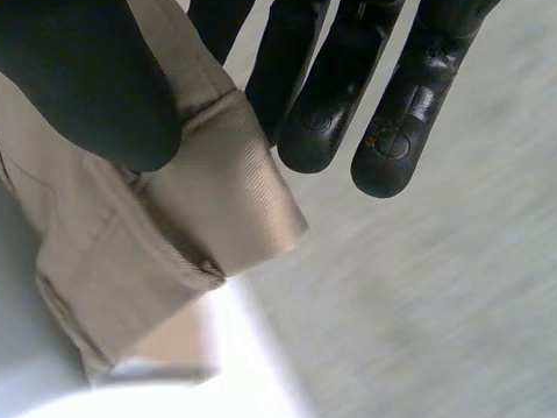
(1) Say the depth of pixel 430,300. Round it.
Solution: 0.59 m.
(2) Say the depth of pixel 455,104. Round it.
Solution: 0.57 m.
(3) Say the depth of pixel 322,192. Round it.
Solution: 0.61 m.
(4) Say the depth of pixel 470,337. Round it.
Solution: 0.58 m.
(5) Say the depth of pixel 319,179. Round it.
Solution: 0.61 m.
(6) Say the depth of pixel 302,341. Round it.
Solution: 0.62 m.
